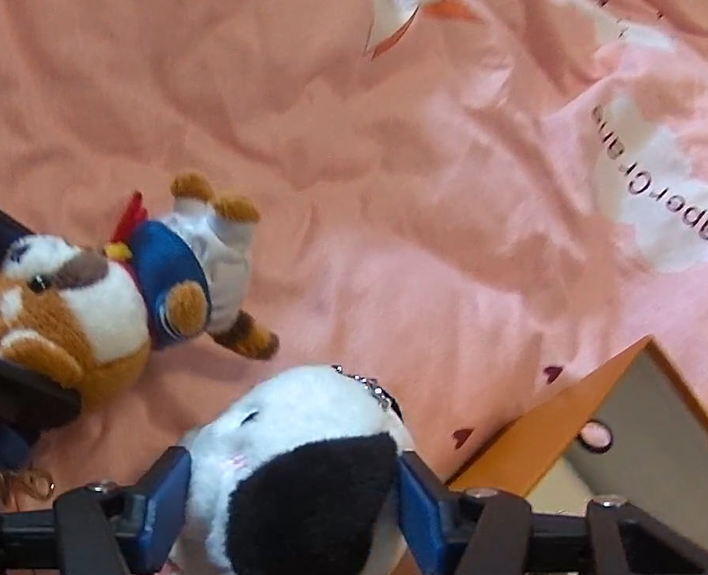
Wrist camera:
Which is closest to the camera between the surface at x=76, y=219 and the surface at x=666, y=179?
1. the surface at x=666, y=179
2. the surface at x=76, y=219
2.
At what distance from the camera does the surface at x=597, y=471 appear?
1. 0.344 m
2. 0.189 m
1.
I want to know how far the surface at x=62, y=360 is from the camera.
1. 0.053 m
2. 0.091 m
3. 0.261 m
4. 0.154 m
4.
